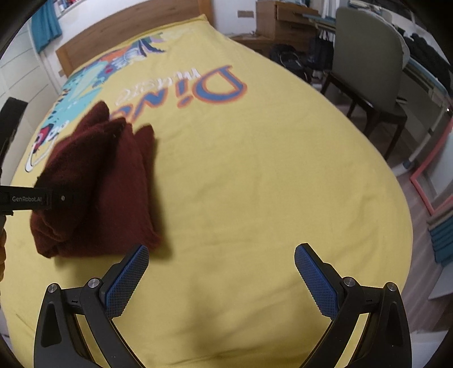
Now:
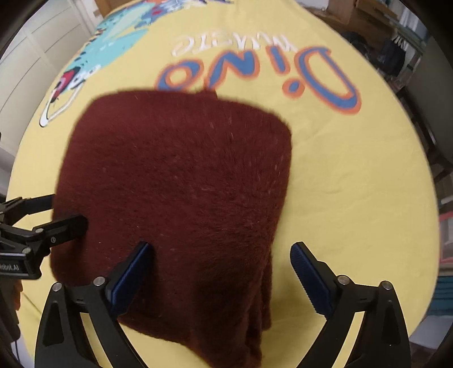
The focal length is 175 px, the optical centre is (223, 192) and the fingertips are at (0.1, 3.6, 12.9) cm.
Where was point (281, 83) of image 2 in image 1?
[177, 102]
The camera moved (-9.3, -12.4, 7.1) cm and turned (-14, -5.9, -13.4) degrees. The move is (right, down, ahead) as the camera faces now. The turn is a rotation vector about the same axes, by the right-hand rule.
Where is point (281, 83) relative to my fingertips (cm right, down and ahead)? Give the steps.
Same point in image 1: (177, 102)
Lens distortion: too large to triangulate
Estimated depth ≈ 20.5 cm
Right of the camera ≈ 8.2 cm
Down from the camera ≈ -15.7 cm
Offset = (right, down, depth) - fingertips = (8.2, -15.7, 20.5) - (0.1, 3.6, 12.9) = (8.1, -19.3, 7.6) cm
If I closed now, would that point be between the fingertips? no
